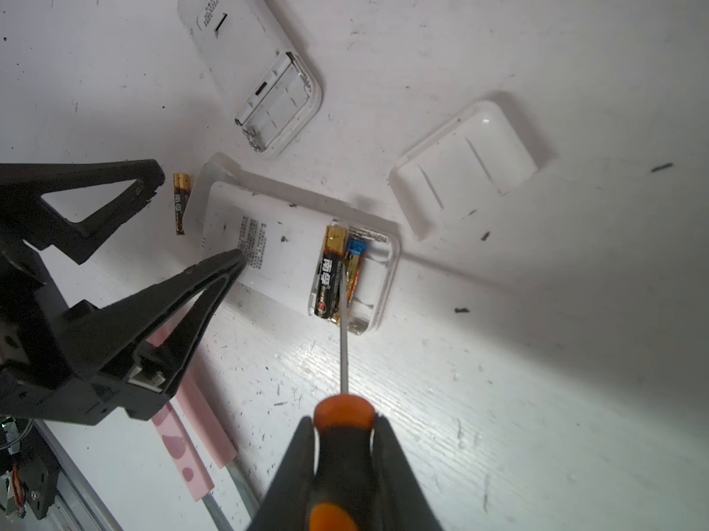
Which is the more distant of the batteries @ [329, 275] and point [127, 515]?
Point [127, 515] is farther.
Which is the more distant of point [204, 430] and point [431, 257]?
Point [204, 430] is farther.
Which is the more distant of the remote control @ [271, 248] and point [21, 413]?
The remote control @ [271, 248] is farther.
Which is the more distant of point [206, 381] and point [458, 211]?
Point [206, 381] is farther.
Estimate the camera's range to point [316, 345].
The depth is 0.177 m.
